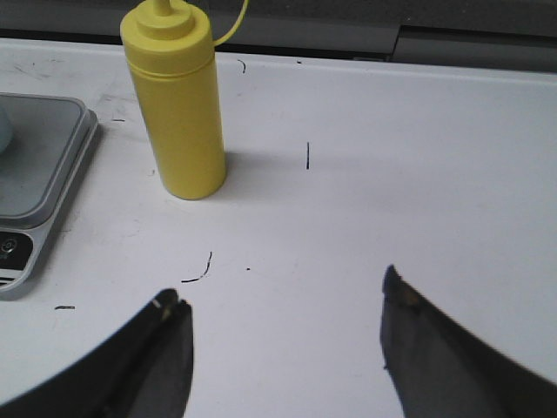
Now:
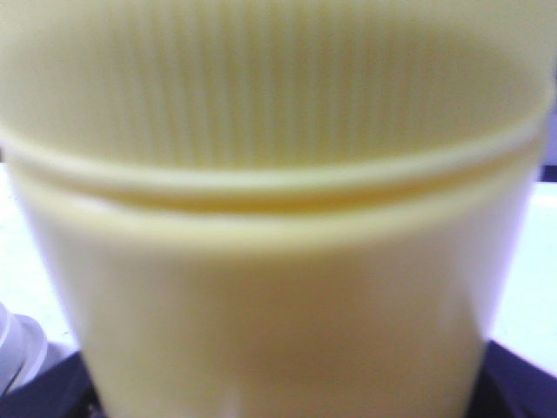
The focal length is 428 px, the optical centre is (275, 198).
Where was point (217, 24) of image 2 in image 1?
out of view
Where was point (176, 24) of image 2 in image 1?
out of view
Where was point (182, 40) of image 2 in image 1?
out of view
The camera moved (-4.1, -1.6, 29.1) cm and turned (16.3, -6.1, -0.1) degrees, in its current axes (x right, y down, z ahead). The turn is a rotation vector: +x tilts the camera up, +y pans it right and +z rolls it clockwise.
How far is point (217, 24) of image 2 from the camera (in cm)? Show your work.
Same point in image 1: out of view, so can't triangulate
Depth ≈ 13.4 cm
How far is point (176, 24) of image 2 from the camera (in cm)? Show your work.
Same point in image 1: out of view, so can't triangulate
Depth ≈ 13.7 cm
